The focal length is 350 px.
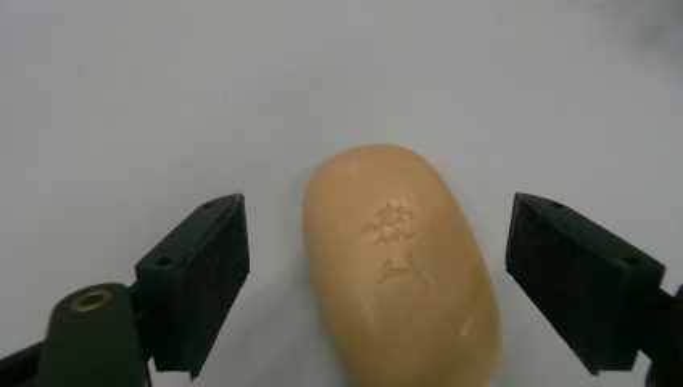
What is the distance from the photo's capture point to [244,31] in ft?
0.629

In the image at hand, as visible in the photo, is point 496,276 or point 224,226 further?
point 496,276

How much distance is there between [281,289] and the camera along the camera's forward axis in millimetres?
132

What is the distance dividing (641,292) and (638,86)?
0.161m

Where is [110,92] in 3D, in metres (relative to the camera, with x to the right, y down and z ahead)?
(-0.116, -0.051, 0.174)

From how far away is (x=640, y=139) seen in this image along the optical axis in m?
0.159

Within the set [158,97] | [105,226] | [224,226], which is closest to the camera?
[224,226]

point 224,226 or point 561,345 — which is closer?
point 224,226

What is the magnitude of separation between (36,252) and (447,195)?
0.162 m

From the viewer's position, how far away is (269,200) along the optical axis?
5.81 inches

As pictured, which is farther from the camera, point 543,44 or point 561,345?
point 543,44

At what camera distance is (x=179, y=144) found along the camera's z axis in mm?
160

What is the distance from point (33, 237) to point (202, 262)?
0.120 metres

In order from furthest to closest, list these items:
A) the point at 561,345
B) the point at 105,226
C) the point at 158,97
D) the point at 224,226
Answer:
the point at 158,97, the point at 105,226, the point at 561,345, the point at 224,226

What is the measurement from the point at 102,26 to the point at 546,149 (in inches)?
9.50

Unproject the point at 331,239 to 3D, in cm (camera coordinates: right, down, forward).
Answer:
(-0.4, 1.5, 11.6)

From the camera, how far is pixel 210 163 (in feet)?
0.511

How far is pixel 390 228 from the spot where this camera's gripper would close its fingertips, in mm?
7

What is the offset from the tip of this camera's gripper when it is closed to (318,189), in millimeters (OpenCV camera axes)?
(-18, -9, 14)

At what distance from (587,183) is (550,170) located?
16 mm

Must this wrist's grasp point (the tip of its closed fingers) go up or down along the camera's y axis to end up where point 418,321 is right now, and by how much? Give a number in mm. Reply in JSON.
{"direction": "down", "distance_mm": 30}

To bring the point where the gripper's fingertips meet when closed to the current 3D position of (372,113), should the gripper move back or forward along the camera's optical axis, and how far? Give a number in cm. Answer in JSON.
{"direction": "forward", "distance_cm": 5.3}

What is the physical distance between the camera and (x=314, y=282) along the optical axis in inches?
4.66

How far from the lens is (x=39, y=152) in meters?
0.159

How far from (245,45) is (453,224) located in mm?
144

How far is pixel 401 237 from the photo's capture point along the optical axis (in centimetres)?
11.2

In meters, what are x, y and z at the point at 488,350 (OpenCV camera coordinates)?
(0.044, 0.047, 0.104)
